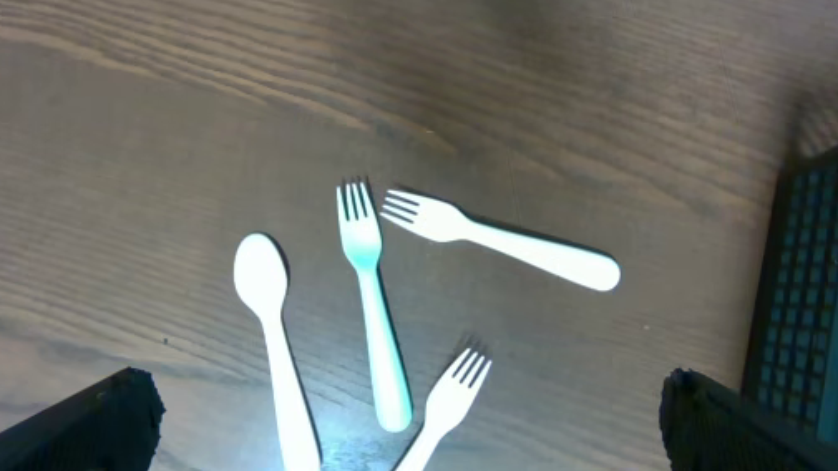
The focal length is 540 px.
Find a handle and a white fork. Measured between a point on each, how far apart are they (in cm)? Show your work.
Handle: at (394, 408), depth ~ 34.2 cm
White fork: at (427, 216), depth ~ 36.0 cm
Offset in the image plane ~ 12.4 cm
Depth offset = 36.0 - 34.2 = 1.8 cm
Straight-line distance = sqrt(offset in the image plane**2 + depth offset**2) = sqrt(12.4**2 + 1.8**2) = 12.5 cm
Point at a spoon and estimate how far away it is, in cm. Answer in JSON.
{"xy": [261, 281], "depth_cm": 35.5}
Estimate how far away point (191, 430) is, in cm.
34.5
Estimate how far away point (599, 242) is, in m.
0.359
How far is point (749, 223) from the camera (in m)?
0.359
